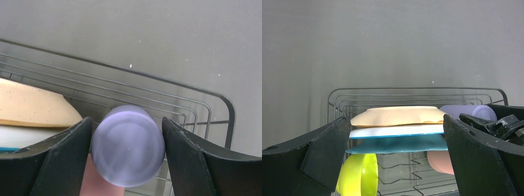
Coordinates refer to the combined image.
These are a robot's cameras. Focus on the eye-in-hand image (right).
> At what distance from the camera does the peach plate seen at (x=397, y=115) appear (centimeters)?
It's 23.0 cm away.
